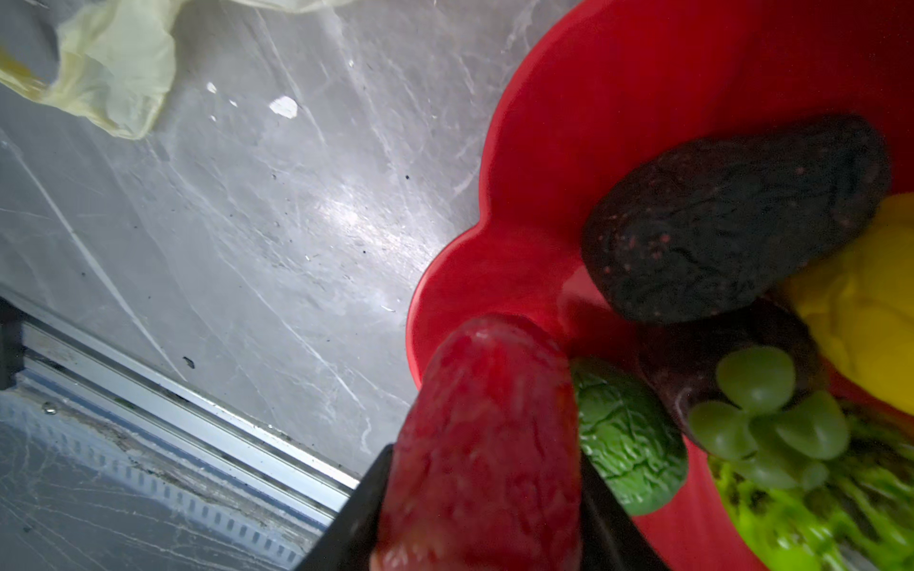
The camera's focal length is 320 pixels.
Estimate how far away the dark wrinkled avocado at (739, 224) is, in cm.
9.5
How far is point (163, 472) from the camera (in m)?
0.25
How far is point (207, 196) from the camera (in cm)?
16.9
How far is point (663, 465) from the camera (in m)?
0.12
